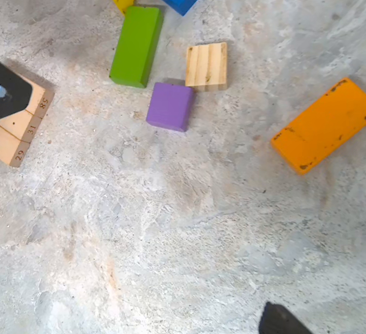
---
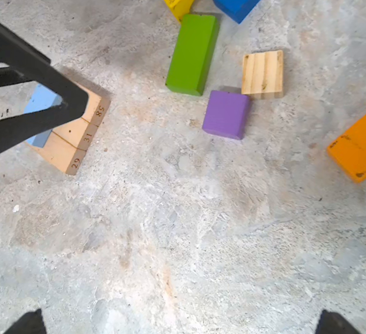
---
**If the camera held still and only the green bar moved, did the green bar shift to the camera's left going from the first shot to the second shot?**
no

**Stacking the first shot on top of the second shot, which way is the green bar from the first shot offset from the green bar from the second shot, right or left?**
left

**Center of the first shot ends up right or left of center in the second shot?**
right

